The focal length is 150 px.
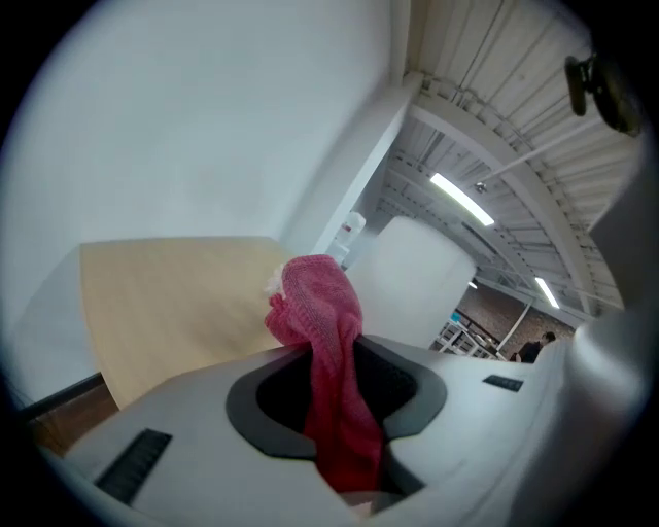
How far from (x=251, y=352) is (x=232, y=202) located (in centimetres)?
65.5

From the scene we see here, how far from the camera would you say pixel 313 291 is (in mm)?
107

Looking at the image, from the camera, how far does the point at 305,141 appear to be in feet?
2.606

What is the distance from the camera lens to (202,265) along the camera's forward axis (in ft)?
1.472

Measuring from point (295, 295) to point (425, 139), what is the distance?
131.47 inches

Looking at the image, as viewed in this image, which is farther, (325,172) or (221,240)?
(325,172)

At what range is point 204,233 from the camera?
583mm

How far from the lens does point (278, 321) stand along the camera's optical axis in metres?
0.110

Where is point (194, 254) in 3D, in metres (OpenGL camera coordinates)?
(-0.501, 0.021, -0.458)

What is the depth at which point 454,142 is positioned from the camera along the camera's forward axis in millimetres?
1674

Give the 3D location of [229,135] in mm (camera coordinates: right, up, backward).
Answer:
(-376, 464, -416)

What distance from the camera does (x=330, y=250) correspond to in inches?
84.05

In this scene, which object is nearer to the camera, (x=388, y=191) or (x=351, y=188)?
(x=351, y=188)

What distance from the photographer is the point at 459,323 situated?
2.598m

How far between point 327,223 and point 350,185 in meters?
0.385

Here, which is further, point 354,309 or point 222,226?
point 222,226

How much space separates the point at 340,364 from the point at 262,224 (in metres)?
1.017

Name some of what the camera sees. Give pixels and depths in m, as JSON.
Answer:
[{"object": "pink cloth", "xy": [322, 304], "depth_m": 0.104}]
